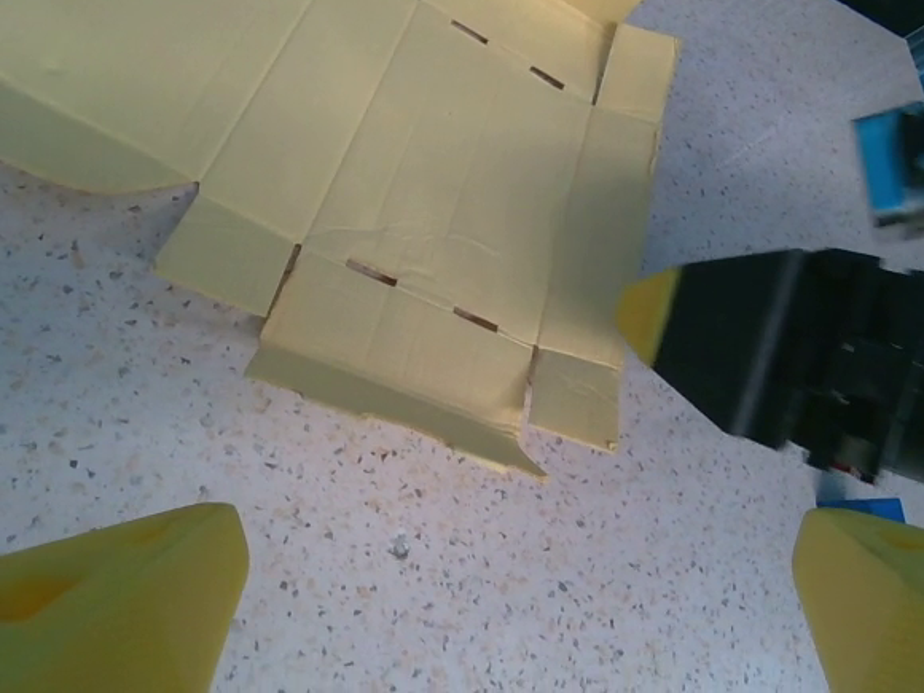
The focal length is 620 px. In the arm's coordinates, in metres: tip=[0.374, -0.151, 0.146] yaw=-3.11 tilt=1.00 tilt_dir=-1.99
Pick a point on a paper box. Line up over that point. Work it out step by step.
Paper box: at (411, 118)
Going straight down, the gripper lands at: (281, 547)
Error right in the picture ≈ 0.029 m
Error up in the picture ≈ 0.179 m
Picture right, in the arm's axes = (cos(yaw), sin(yaw)) = (cos(-3.11), sin(-3.11)) = (-1.000, -0.032)
Picture up, in the arm's axes = (-sin(yaw), cos(yaw)) = (0.032, -1.000)
Move = error right · picture right + error up · picture up = 0.029 · (-1.000, -0.032) + 0.179 · (0.032, -1.000) = (-0.023, -0.180) m
Goal = tip + move = (0.374, -0.151) + (-0.023, -0.180) = (0.351, -0.331) m
Distance to move = √((-0.023)² + (-0.180)²) = 0.181 m
Lined up before the move (within 0.02 m)? 0.181 ≥ 0.02, so no
